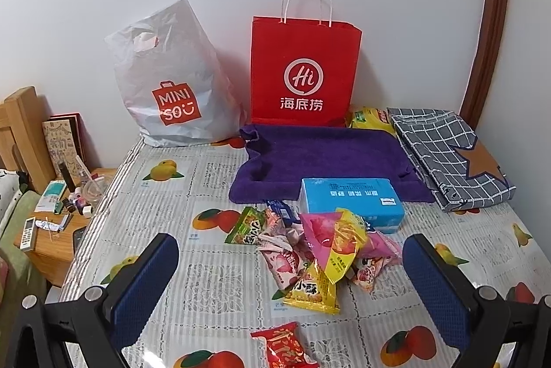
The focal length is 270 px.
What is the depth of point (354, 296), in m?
0.320
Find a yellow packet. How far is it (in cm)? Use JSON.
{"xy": [313, 292], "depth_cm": 29.7}
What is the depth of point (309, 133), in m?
0.625
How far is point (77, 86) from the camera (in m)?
0.600
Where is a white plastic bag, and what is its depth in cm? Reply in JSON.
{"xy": [175, 87], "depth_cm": 49.0}
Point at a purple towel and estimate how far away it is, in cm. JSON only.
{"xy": [284, 154], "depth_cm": 58.2}
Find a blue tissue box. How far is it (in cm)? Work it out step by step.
Pixel: (374, 199)
Opposite edges: (301, 184), (404, 211)
Size in pixels = sqrt((404 - 301)^2 + (211 - 184)^2) = 106 px
Real size: about 16.8 cm
Distance = focal length * real size / size in pixels = 270 * 16.8 / 106 = 42.8 cm
